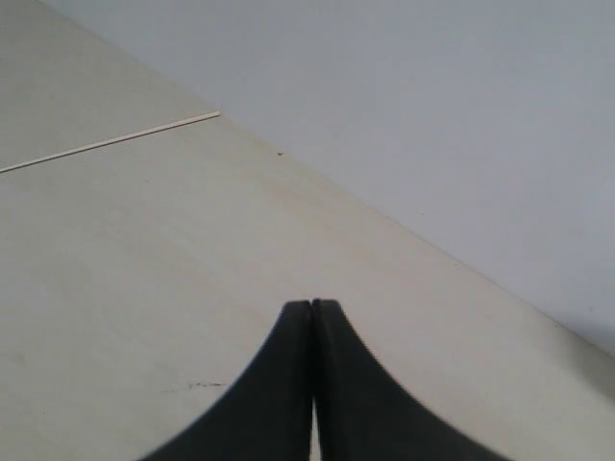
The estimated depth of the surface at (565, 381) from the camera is 54 cm.
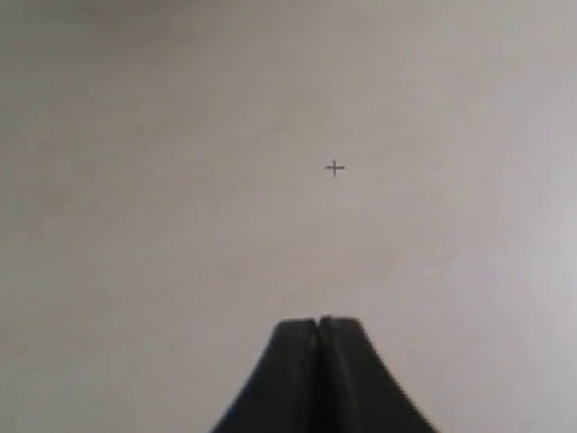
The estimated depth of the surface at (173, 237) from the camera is 29 cm.
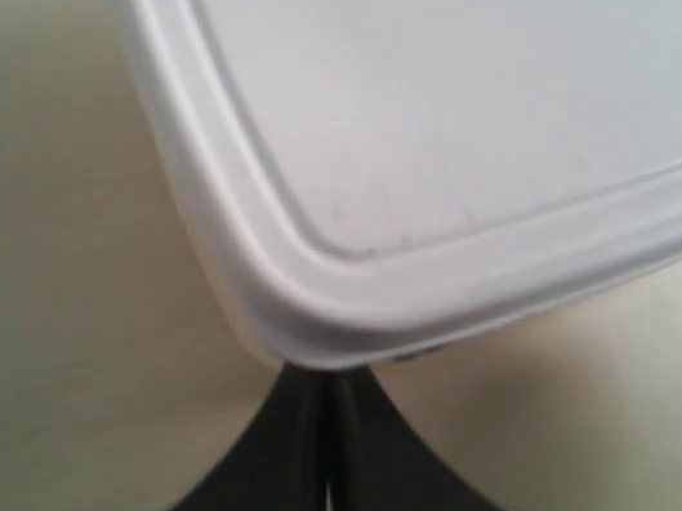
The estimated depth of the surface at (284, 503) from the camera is 7 cm.
